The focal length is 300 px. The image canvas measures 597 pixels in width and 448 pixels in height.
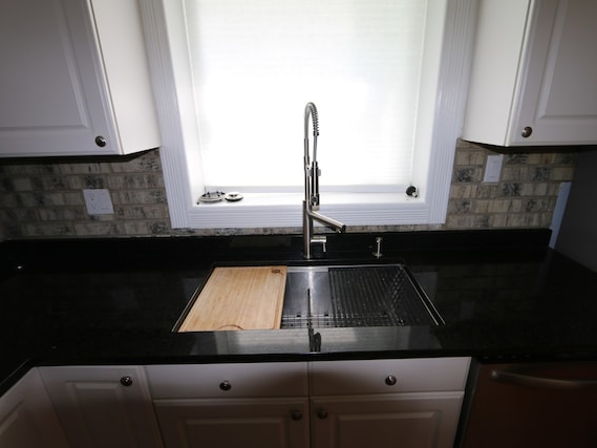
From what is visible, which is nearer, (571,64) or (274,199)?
(571,64)

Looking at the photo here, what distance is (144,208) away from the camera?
1.40 meters

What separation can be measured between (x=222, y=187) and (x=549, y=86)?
133cm

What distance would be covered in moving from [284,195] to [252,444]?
1.01 meters

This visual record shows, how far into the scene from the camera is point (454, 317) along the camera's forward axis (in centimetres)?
96

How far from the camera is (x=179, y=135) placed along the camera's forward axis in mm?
1277

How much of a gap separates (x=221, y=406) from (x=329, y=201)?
2.94ft

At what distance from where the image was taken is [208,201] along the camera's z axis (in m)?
1.42

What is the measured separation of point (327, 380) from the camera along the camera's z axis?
90 centimetres

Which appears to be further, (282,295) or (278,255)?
(278,255)

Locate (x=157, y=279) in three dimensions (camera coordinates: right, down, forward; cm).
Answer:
(-58, 23, 126)

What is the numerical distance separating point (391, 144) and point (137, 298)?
1.26m

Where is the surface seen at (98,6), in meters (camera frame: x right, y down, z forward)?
(-0.58, -0.63, 0.89)

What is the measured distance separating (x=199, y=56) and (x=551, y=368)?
1.70m

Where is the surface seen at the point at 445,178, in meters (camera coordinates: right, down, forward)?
(0.66, -0.20, 1.32)

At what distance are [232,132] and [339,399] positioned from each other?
3.85 feet

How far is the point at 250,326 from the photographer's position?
1032 mm

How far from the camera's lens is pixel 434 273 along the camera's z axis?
4.07 ft

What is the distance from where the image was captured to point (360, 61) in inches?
50.9

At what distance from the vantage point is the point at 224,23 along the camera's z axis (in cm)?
126

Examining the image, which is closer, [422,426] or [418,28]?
[422,426]
